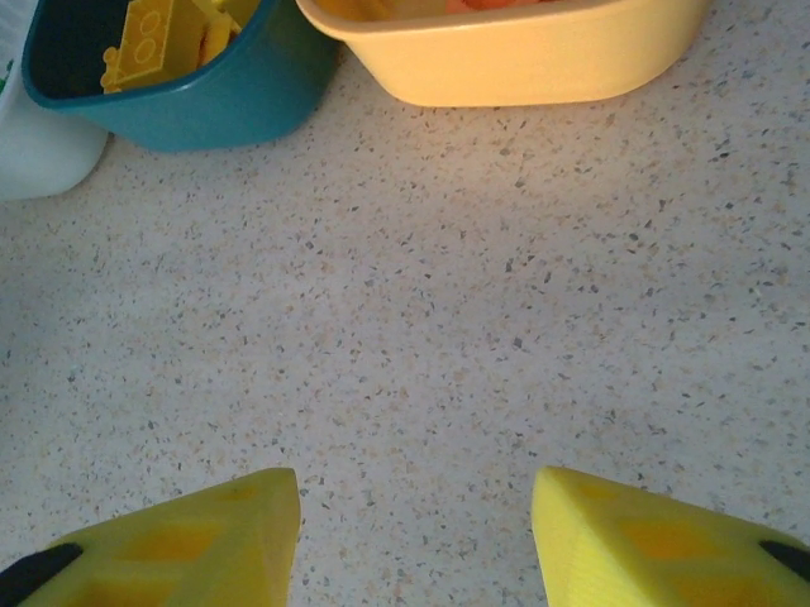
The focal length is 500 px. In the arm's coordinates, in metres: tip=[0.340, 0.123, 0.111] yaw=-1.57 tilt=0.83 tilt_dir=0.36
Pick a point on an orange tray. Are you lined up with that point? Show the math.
Orange tray: pixel (506, 70)
Where the gripper would land if it went straight down: (511, 476)
Gap right in the image ~ 0.016 m
Gap up in the image ~ 0.144 m
Image right, in the arm's axes = (cos(yaw), sin(yaw)) = (cos(-1.57), sin(-1.57)) = (0.001, -1.000)
Image up, in the arm's axes = (-sin(yaw), cos(yaw)) = (1.000, 0.001)
Move = gap right * image right + gap up * image up = 0.016 * (0.001, -1.000) + 0.144 * (1.000, 0.001) = (0.144, -0.016) m
New position = tip + move = (0.340, 0.123) + (0.144, -0.016) = (0.484, 0.107) m
Distance to move = sqrt(0.144**2 + (-0.016)**2) = 0.145 m
Lined up (within 0.02 m)? 0.145 >= 0.02, so no
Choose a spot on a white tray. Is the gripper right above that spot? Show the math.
White tray: pixel (38, 158)
Where the gripper would land if it went straight down: (511, 476)
Gap right in the image ~ -0.254 m
Gap up in the image ~ 0.176 m
Image right, in the arm's axes = (cos(yaw), sin(yaw)) = (cos(-1.57), sin(-1.57)) = (0.001, -1.000)
Image up, in the arm's axes = (-sin(yaw), cos(yaw)) = (1.000, 0.001)
Move = gap right * image right + gap up * image up = -0.254 * (0.001, -1.000) + 0.176 * (1.000, 0.001) = (0.176, 0.254) m
New position = tip + move = (0.340, 0.123) + (0.176, 0.254) = (0.516, 0.377) m
Distance to move = sqrt(0.176**2 + 0.254**2) = 0.309 m
Lined up (within 0.02 m)? 0.309 >= 0.02, so no
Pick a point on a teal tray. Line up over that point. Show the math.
Teal tray: pixel (203, 108)
Where the gripper would land if it went straight down: (511, 476)
Gap right in the image ~ -0.118 m
Gap up in the image ~ 0.160 m
Image right, in the arm's axes = (cos(yaw), sin(yaw)) = (cos(-1.57), sin(-1.57)) = (0.001, -1.000)
Image up, in the arm's axes = (-sin(yaw), cos(yaw)) = (1.000, 0.001)
Move = gap right * image right + gap up * image up = -0.118 * (0.001, -1.000) + 0.160 * (1.000, 0.001) = (0.160, 0.118) m
New position = tip + move = (0.340, 0.123) + (0.160, 0.118) = (0.500, 0.241) m
Distance to move = sqrt(0.160**2 + 0.118**2) = 0.199 m
Lined up before the move (within 0.02 m)? 0.199 >= 0.02, so no
